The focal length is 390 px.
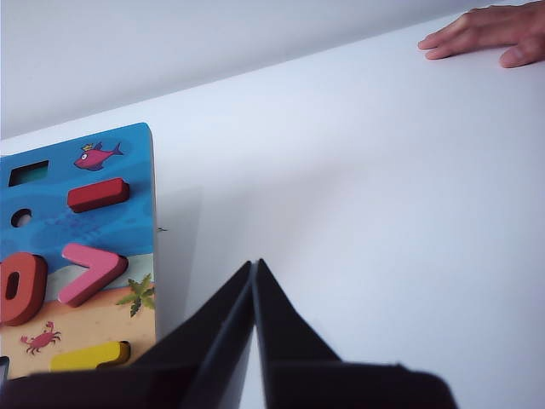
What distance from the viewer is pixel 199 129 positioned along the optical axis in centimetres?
44.8

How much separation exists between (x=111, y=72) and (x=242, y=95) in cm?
18.5

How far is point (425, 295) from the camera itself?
0.224 metres

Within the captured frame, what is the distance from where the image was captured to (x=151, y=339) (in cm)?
20.4

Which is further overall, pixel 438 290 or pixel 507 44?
pixel 507 44

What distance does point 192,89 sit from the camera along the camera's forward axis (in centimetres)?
55.3

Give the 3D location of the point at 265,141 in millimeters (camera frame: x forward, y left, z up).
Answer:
(398, 12, 64)

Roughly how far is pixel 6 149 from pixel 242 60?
13.61 inches

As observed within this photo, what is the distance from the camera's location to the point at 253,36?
525mm

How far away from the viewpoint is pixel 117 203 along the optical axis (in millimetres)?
255

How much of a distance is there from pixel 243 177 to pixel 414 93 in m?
0.205

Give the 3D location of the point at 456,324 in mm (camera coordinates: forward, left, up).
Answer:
(207, -96, -64)

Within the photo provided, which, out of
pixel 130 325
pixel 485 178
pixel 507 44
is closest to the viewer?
pixel 130 325

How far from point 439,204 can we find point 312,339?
234mm

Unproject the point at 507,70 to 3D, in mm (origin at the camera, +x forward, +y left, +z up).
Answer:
(405, -239, 138)

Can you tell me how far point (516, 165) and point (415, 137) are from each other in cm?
8.5

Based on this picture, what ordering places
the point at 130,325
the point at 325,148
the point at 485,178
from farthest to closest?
the point at 325,148 > the point at 485,178 > the point at 130,325

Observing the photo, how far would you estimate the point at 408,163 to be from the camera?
0.322 metres

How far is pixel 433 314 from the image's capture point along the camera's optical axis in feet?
0.702

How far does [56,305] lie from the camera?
0.223m

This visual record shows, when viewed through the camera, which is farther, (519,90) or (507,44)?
(507,44)

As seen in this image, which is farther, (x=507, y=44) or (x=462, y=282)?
(x=507, y=44)

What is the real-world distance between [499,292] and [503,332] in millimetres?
26
